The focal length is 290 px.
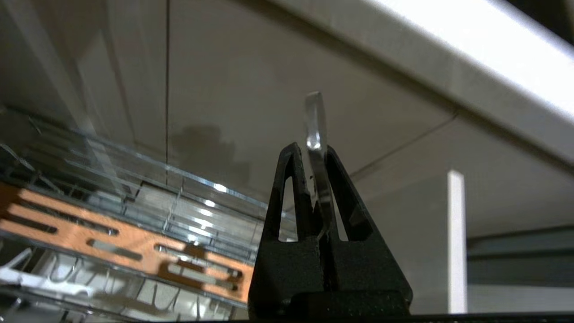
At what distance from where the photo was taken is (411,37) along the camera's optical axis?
0.805 feet

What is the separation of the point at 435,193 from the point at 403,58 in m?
0.13

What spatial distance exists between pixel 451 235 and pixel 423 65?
0.15m

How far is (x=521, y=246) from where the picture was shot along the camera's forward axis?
21.78 inches

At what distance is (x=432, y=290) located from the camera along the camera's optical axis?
24.7 centimetres

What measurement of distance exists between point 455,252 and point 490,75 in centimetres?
16.1

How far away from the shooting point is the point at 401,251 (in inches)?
11.78

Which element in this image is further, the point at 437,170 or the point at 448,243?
the point at 437,170

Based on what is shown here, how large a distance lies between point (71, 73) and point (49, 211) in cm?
16.7

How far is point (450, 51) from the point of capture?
0.824ft

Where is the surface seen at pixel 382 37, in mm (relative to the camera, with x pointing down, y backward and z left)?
(-108, -247, -82)

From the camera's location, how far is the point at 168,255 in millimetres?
380

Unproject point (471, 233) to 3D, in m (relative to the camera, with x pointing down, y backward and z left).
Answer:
(0.152, -0.635, -0.410)

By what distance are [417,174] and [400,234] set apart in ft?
0.59

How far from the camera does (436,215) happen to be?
0.900ft

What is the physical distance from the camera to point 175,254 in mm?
379

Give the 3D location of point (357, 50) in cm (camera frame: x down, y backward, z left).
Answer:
(-11.0, -27.9, -6.9)

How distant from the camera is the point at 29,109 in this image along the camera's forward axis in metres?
0.38

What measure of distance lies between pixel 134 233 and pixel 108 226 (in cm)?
3.2
